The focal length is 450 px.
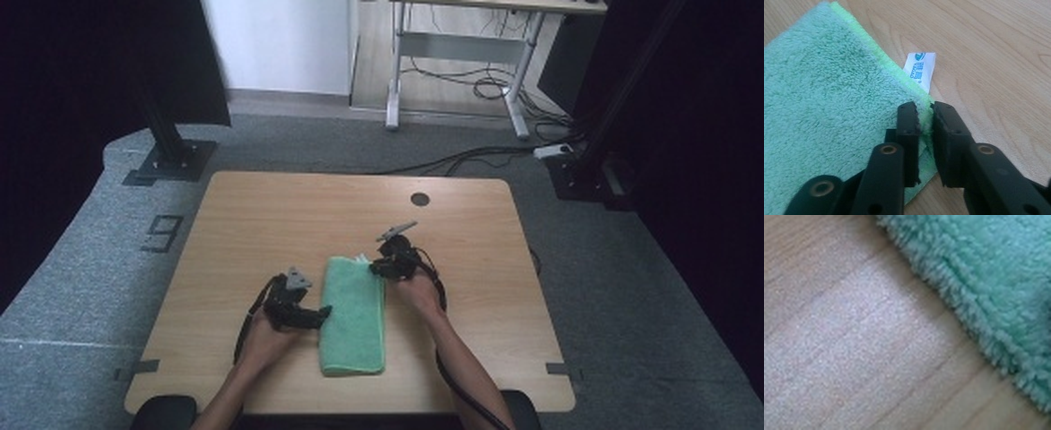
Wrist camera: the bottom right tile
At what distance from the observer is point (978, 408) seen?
0.336 feet

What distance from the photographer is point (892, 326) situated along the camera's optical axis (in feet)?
0.348

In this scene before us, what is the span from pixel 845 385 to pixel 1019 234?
51 mm

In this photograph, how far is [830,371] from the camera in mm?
100

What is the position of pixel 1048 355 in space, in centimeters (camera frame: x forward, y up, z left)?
(9.2, -0.6, -2.7)

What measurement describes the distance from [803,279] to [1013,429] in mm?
58

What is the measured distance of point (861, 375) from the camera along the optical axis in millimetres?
101

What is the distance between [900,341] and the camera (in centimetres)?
10.5

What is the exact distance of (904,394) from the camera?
0.101 metres

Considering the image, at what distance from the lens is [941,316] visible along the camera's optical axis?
106 mm

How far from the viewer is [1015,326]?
0.092 meters

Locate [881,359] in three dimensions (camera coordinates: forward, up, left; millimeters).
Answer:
(103, -8, 6)

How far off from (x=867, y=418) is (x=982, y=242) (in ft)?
0.148

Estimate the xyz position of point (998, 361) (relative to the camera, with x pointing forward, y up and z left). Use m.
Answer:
(0.098, -0.008, -0.019)

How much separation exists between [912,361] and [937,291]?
0.055 ft

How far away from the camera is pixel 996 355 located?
3.80 inches
